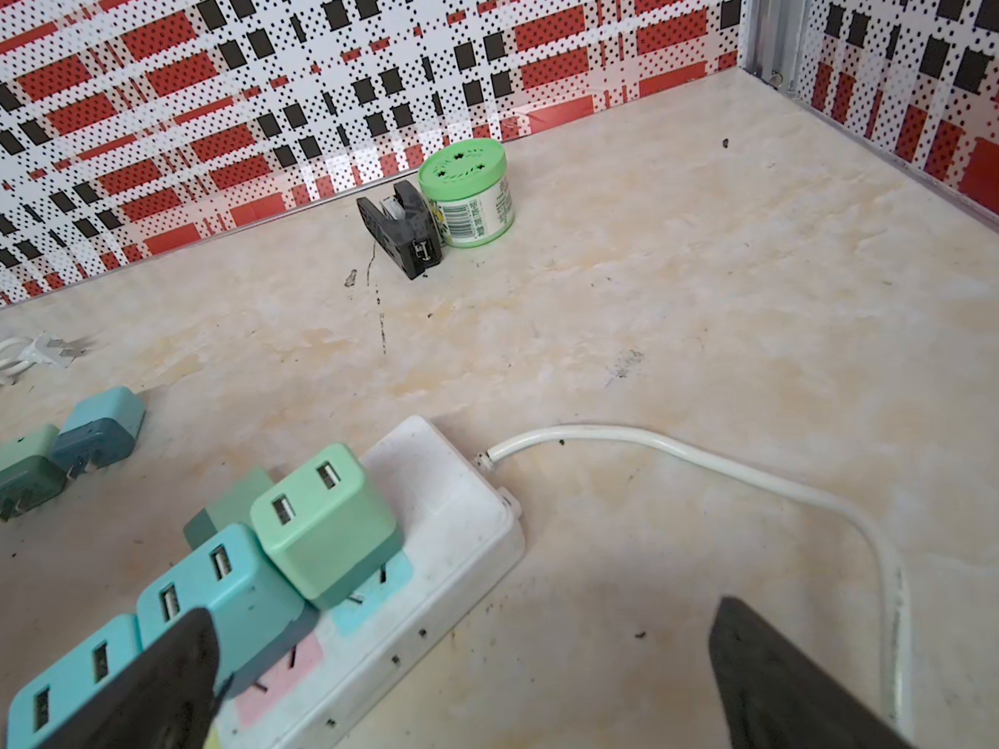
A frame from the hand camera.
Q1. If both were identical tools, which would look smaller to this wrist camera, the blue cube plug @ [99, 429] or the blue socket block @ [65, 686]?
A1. the blue cube plug

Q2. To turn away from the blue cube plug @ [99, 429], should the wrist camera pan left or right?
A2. right

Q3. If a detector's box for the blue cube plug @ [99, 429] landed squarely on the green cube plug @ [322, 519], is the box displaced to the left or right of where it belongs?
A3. right

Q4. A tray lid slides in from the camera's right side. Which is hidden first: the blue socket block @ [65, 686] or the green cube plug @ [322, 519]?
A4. the green cube plug

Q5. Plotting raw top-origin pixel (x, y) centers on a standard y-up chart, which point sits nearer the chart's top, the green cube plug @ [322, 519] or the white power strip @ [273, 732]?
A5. the white power strip

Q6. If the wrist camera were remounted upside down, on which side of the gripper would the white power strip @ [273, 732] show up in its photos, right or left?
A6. right

